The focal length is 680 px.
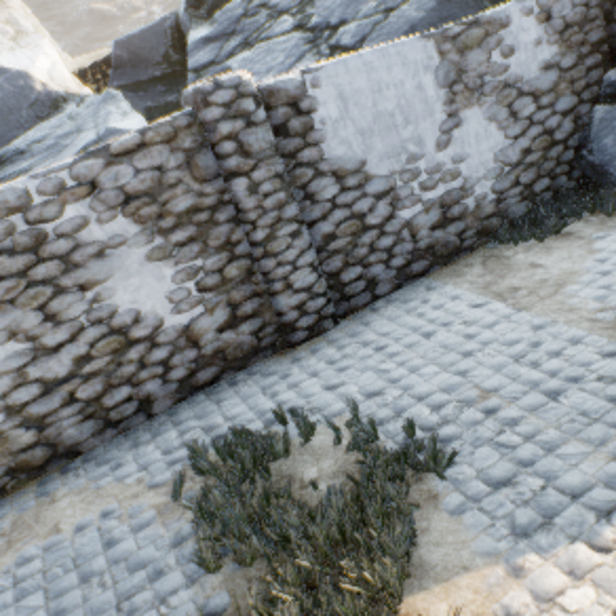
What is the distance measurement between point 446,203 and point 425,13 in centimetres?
382

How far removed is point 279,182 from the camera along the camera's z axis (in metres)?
7.83

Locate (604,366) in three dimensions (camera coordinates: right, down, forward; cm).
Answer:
(266, 51, 584)

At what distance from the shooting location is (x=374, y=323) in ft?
27.1

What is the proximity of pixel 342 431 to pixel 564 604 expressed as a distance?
2.80 meters

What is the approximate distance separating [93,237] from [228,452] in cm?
275

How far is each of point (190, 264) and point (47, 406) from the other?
6.99 ft

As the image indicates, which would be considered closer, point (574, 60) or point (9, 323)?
point (9, 323)

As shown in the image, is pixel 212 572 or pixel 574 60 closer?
pixel 212 572

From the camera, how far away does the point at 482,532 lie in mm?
4634

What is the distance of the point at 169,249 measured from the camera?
7.66m

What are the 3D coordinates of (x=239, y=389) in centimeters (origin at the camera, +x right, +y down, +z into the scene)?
(-76, 92, 792)

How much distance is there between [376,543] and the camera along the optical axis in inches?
193

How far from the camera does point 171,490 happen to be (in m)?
6.50

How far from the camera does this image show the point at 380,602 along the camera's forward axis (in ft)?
14.5

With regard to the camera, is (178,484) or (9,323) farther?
(9,323)

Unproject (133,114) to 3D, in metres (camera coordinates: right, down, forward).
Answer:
(-3.10, -3.52, 12.48)

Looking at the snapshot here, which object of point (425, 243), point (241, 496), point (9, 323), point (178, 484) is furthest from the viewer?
point (425, 243)

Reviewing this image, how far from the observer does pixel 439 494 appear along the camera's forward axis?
16.8 ft

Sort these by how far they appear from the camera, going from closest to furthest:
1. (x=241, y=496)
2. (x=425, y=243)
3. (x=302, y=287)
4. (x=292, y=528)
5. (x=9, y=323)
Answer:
(x=292, y=528) → (x=241, y=496) → (x=9, y=323) → (x=302, y=287) → (x=425, y=243)

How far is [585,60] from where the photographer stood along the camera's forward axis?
9332mm

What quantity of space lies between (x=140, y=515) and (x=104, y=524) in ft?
1.17

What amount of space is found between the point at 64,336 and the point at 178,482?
2.21 metres
